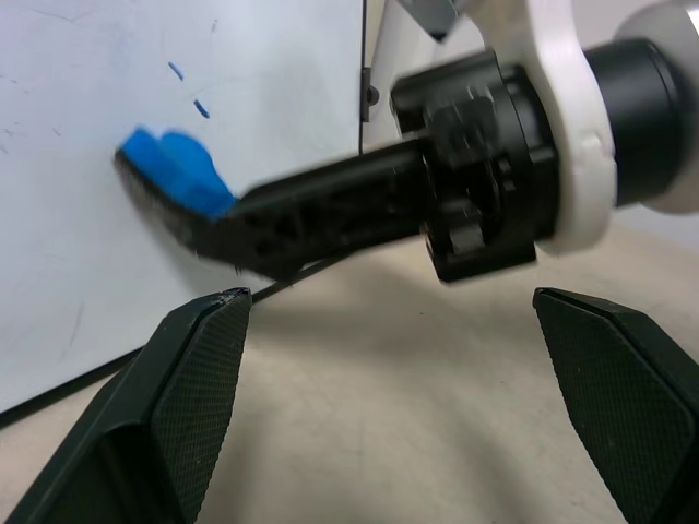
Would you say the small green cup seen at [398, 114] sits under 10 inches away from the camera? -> Small green cup not found.
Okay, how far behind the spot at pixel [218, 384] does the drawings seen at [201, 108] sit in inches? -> 3.2 inches.
